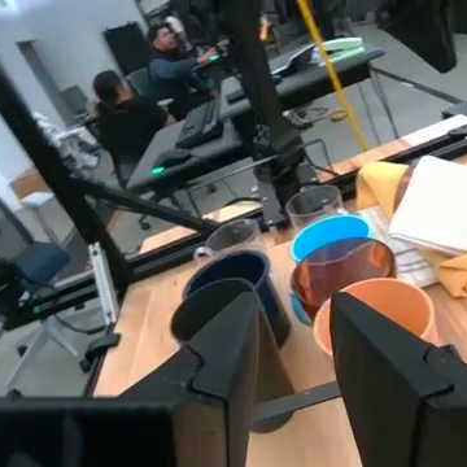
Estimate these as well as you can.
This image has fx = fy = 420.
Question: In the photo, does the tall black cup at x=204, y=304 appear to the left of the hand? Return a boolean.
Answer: True

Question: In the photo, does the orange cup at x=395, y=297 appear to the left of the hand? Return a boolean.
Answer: False

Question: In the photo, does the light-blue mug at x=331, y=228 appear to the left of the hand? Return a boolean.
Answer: False

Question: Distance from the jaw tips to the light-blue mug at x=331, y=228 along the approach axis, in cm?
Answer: 34.2 cm.

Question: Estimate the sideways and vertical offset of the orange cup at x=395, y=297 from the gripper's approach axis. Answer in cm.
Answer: 8.4 cm right, then 8.6 cm down.

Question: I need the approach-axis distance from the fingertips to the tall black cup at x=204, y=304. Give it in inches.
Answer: 9.2 in.

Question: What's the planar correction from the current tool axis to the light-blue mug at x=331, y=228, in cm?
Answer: 7.0 cm right, then 10.0 cm down.

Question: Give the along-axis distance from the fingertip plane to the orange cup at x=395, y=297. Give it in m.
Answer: 0.161 m.

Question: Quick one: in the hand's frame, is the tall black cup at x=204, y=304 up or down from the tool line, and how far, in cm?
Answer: 13.3 cm down.

